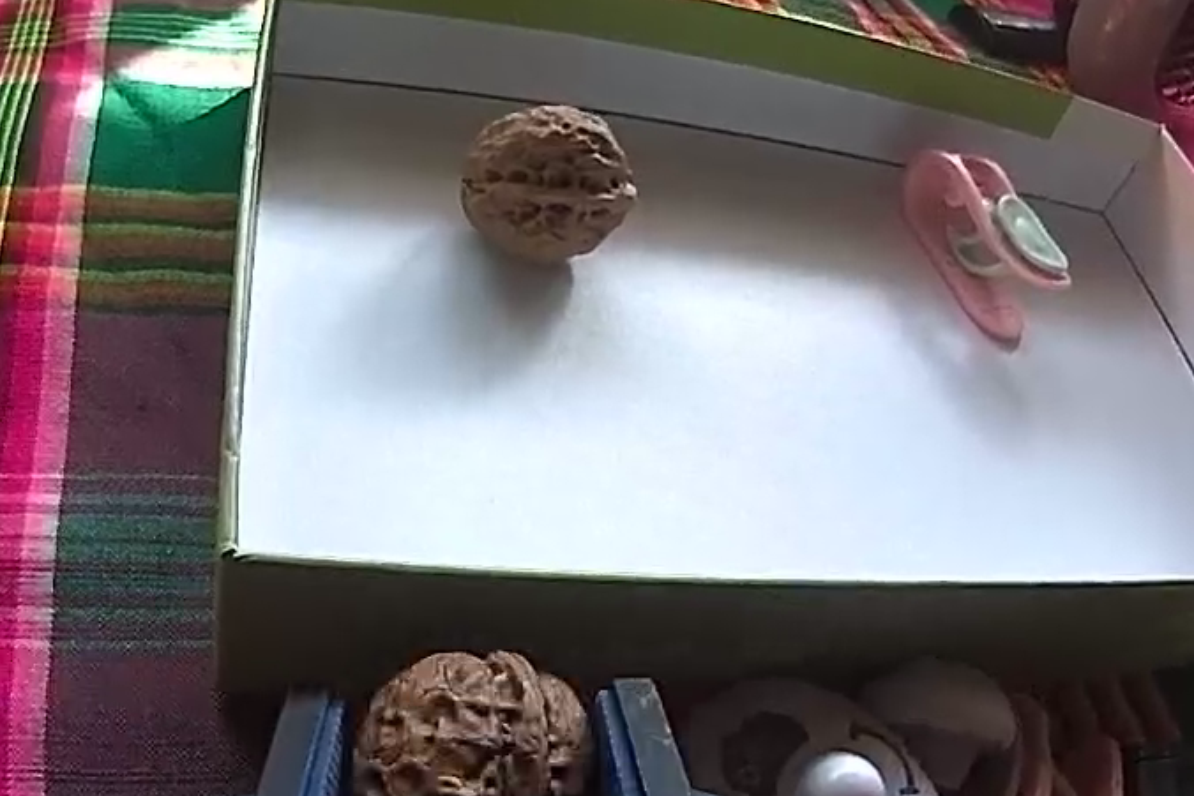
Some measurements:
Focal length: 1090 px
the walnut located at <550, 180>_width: 3.1 centimeters.
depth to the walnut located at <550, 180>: 19.0 centimeters.
